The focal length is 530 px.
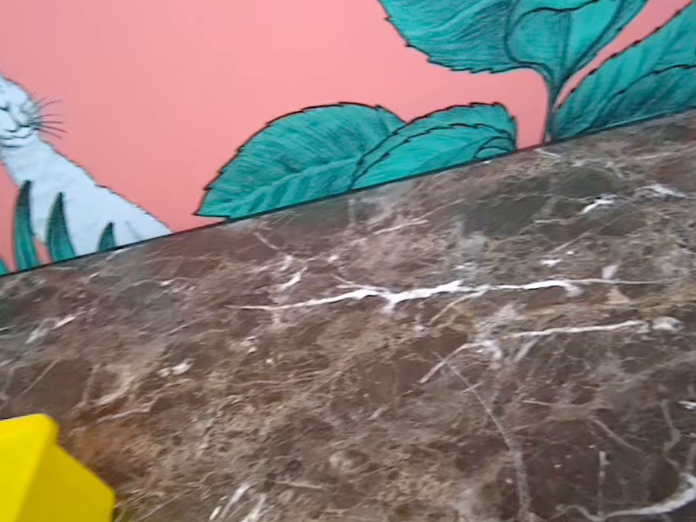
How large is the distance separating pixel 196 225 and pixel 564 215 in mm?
380

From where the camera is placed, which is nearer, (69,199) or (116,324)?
(116,324)

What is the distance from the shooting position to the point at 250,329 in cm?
42.5

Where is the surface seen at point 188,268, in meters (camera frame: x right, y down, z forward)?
(-0.141, 0.010, 0.511)

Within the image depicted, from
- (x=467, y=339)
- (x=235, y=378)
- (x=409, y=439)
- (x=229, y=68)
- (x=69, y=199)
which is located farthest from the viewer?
(x=69, y=199)

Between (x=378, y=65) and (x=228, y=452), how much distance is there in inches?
12.87

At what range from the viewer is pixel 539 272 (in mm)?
373

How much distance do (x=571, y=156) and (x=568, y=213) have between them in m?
0.071

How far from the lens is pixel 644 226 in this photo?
1.224 feet

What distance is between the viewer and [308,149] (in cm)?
54.0

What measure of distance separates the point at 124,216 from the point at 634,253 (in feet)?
1.619

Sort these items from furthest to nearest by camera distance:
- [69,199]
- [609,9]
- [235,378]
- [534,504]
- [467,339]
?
1. [69,199]
2. [609,9]
3. [235,378]
4. [467,339]
5. [534,504]

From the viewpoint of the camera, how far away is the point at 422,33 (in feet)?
1.552

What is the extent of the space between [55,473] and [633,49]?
52.1cm

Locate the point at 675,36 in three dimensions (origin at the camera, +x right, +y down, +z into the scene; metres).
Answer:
(0.286, -0.180, 0.456)

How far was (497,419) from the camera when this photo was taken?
301 mm

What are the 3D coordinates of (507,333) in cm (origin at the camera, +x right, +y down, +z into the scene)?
(10.8, 4.6, 34.3)

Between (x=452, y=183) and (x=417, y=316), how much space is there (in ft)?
0.484

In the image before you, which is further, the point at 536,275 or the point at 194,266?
the point at 194,266

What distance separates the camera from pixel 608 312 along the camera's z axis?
330 mm

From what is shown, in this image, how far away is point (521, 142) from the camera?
0.519 m

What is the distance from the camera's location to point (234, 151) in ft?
1.804

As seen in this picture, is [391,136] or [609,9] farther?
[391,136]
